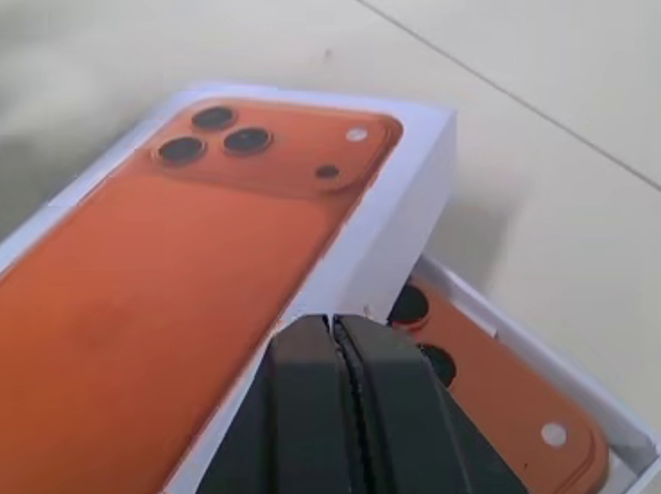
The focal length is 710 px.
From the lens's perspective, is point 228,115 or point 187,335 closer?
point 187,335

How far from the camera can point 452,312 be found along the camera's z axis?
19.0 cm

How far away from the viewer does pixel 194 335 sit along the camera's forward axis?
125 mm

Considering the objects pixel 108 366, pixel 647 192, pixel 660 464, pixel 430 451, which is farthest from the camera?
pixel 647 192

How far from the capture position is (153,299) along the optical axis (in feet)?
0.441

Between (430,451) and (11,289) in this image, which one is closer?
(430,451)

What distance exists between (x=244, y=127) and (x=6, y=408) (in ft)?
0.321

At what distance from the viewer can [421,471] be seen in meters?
0.063

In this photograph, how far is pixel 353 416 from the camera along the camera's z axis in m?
0.071

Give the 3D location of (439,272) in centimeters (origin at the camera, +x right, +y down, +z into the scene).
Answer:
(3.0, 0.8, 20.2)

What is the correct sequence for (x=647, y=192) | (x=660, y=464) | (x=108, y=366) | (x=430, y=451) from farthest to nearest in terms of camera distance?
(x=647, y=192), (x=660, y=464), (x=108, y=366), (x=430, y=451)

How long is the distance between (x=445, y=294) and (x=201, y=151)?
77 millimetres

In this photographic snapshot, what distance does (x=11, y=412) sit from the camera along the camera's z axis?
4.57 inches

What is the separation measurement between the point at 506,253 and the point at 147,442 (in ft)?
0.515

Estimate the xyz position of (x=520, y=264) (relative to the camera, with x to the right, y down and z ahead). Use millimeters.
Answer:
(61, 6, 233)

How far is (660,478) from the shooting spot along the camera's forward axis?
0.182m

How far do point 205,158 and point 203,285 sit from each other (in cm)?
5.1

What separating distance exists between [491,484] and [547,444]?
0.349 ft

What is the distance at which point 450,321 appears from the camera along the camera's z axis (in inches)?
7.40

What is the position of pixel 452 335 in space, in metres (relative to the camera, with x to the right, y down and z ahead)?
(0.031, 0.023, 0.185)

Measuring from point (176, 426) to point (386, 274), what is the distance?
60 millimetres

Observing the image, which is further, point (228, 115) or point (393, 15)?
point (393, 15)

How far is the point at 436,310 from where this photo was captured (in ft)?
0.624
